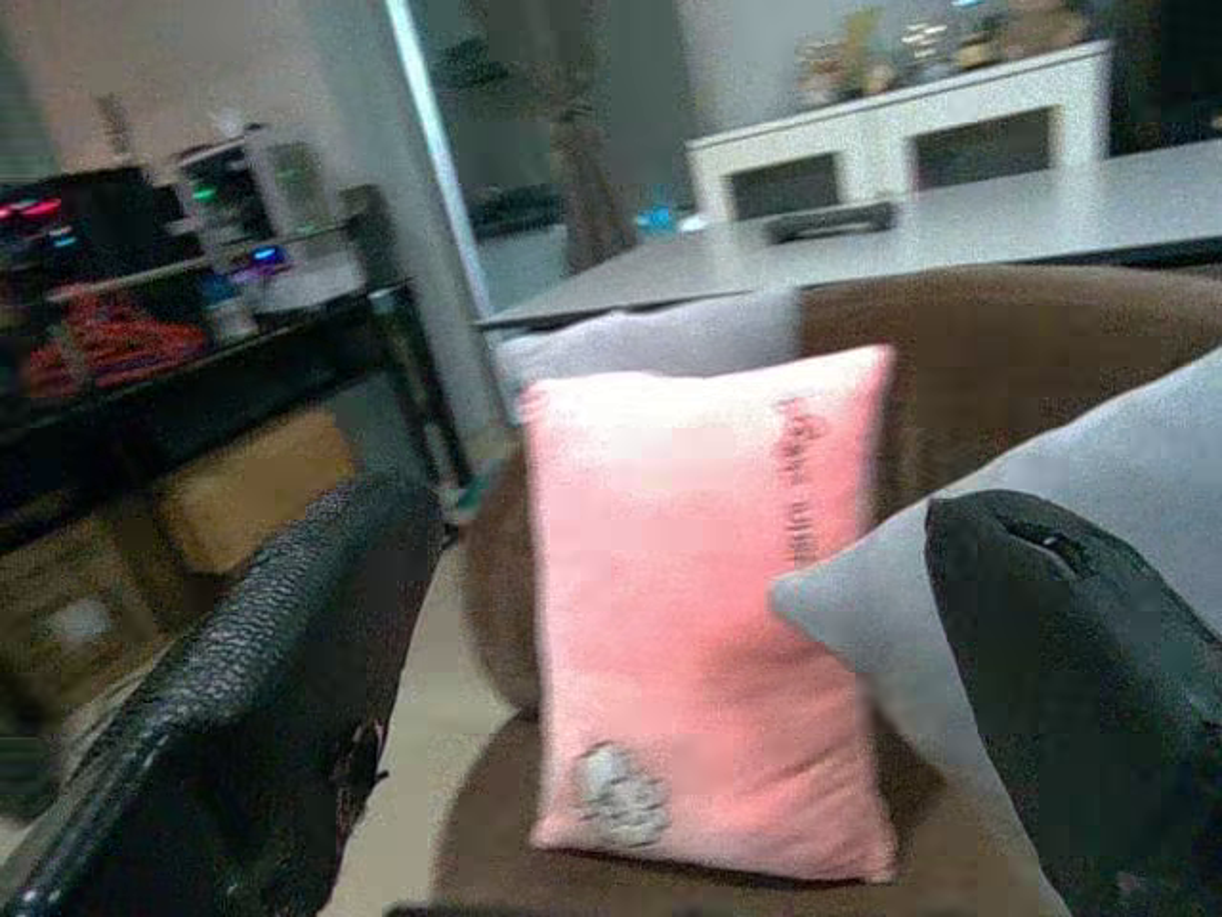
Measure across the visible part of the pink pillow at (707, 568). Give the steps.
Actual size ≈ 36.0 cm
Endpoints: (707, 379), (709, 865)
Apparent size = √((709 − 707)² + (865 − 379)²) = 486 px
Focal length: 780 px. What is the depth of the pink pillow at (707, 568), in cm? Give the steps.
Depth = focal length × actual size ÷ apparent size = 780 × 36.0 ÷ 486 = 57.8 cm
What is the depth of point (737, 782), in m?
0.549
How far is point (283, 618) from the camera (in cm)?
6.5
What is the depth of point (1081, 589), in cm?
7.2
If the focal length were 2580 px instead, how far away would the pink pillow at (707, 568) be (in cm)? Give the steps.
Depth = focal length × actual size ÷ apparent size = 2580 × 36.0 ÷ 486 = 191.1 cm
